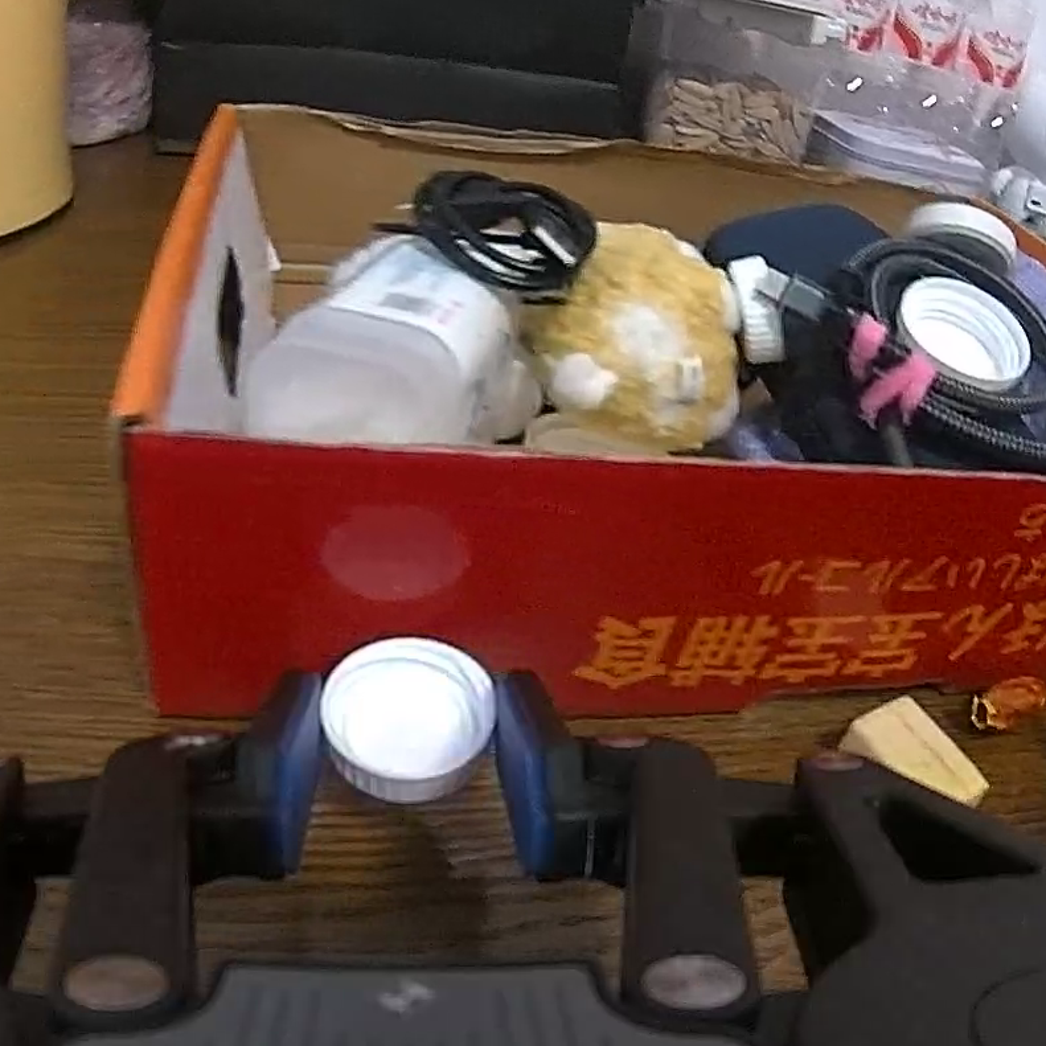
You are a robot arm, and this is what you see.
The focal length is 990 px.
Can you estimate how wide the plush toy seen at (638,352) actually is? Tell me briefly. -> Roughly 5.6 cm.
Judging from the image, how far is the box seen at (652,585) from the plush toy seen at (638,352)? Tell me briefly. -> Best guess: 8.0 cm.
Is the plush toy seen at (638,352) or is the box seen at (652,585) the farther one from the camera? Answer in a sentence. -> The plush toy lies farther out.
